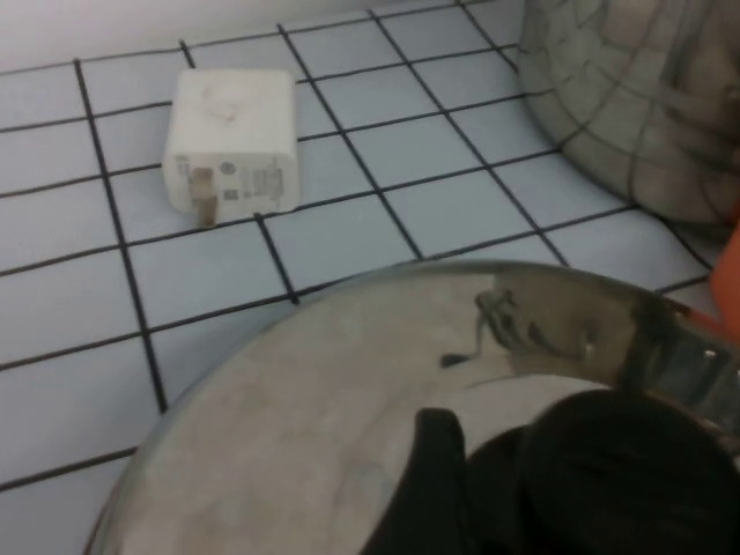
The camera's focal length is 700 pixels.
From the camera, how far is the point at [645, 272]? 0.284 metres.
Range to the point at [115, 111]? 0.350 metres.
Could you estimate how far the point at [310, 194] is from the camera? 0.312 metres.
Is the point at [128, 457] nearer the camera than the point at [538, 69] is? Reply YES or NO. YES.
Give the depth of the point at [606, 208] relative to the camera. 0.311 metres.
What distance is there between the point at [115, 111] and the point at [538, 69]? 0.208 metres.
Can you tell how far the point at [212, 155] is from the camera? 0.279 metres.
